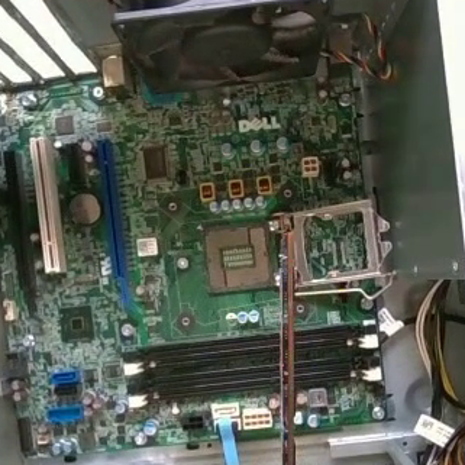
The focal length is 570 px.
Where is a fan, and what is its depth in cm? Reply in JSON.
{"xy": [232, 34], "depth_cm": 25.7}
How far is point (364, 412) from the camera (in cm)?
37.6
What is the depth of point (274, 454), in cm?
39.0
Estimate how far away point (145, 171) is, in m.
0.369
